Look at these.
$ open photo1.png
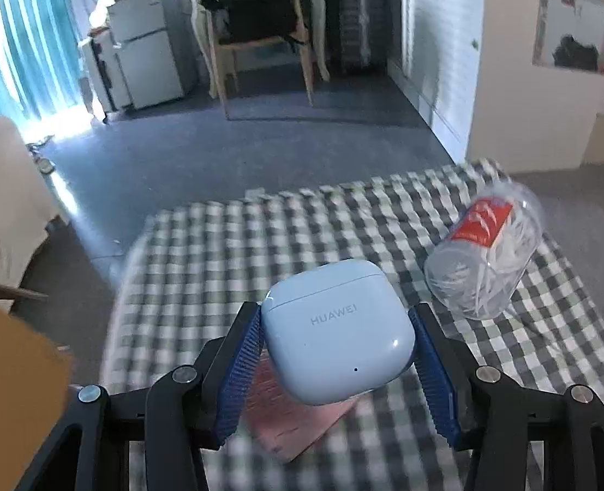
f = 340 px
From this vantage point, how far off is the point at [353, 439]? 16.6 cm
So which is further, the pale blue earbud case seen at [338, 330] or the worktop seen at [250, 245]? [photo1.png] the worktop
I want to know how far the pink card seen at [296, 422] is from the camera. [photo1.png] 17.3 cm
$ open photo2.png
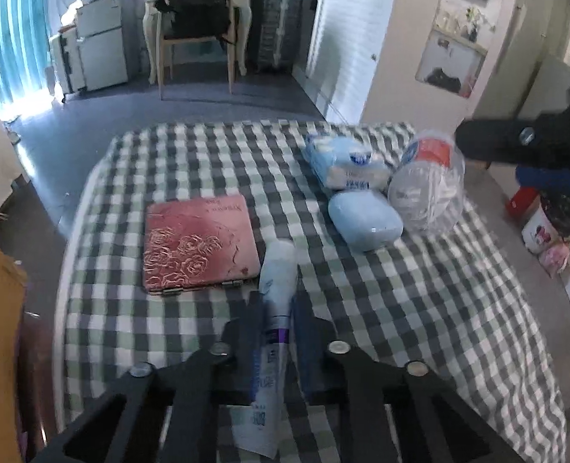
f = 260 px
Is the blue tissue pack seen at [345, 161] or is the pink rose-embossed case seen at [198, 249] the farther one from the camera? the blue tissue pack
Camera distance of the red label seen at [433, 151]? 17.1 cm
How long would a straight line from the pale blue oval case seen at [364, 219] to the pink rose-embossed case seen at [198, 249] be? 10.7 cm
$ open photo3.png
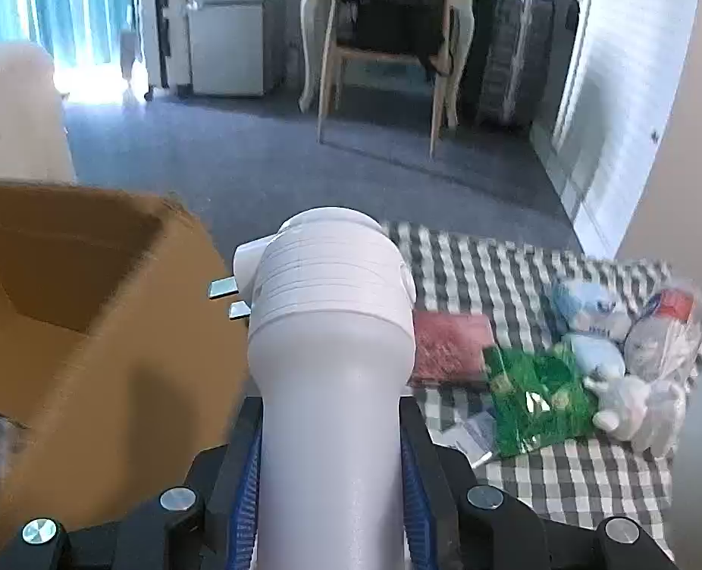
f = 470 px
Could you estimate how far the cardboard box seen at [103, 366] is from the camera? 17.2 cm
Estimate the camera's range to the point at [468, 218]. 147.2 cm
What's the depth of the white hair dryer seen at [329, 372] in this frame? 9.9 cm
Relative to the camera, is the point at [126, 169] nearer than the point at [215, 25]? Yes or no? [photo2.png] yes
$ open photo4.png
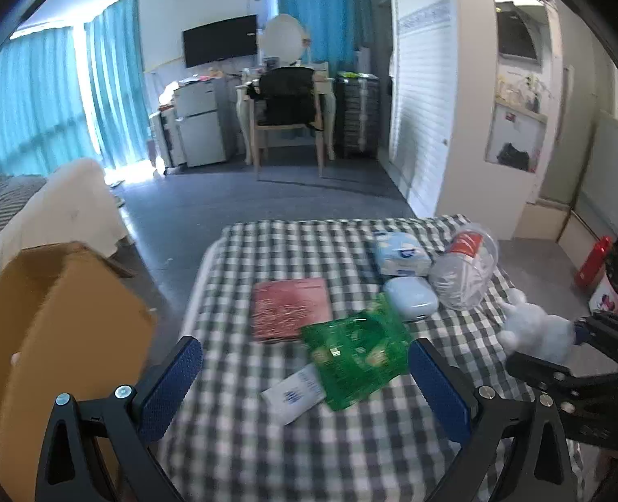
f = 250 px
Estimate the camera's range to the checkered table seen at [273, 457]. 12.6 cm
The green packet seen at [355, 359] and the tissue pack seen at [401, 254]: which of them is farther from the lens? the tissue pack
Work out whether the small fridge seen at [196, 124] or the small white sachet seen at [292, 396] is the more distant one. the small fridge
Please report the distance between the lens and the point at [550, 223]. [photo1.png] 89.2 cm
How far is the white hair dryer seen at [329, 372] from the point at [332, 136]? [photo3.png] 188.1 cm
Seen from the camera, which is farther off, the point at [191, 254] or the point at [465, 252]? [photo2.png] the point at [465, 252]
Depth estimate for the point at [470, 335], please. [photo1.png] 19.6 cm
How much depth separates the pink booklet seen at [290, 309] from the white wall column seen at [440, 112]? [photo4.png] 65.2 cm
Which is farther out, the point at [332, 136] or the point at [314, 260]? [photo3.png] the point at [332, 136]
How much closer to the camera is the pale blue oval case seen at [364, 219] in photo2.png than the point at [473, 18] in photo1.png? 56.6 cm
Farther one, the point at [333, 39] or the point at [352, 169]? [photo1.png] the point at [333, 39]
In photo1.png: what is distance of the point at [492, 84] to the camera 82.0 cm
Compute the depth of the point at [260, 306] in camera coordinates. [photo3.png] 11.1 cm
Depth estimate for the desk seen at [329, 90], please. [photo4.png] 164.0 cm
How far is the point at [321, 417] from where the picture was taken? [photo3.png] 9.4 cm
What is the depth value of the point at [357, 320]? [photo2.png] 14.2 cm
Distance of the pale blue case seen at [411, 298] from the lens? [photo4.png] 21.0 cm
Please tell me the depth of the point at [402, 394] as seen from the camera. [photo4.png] 16.0 cm
